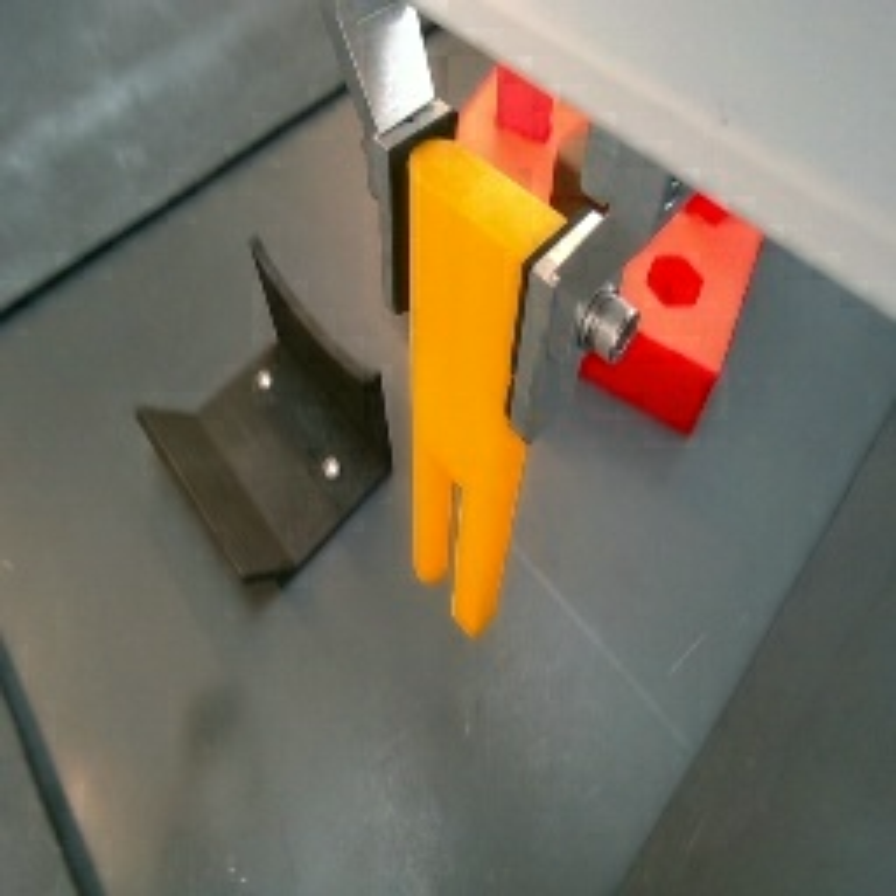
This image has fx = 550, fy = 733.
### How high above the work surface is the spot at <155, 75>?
55 millimetres

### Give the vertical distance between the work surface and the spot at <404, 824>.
0 millimetres

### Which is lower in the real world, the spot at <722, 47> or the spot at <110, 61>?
the spot at <110, 61>

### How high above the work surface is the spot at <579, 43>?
260 millimetres

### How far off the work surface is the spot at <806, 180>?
262 millimetres

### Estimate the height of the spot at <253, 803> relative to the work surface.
0 millimetres

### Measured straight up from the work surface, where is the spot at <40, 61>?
81 millimetres

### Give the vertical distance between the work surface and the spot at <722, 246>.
49 millimetres

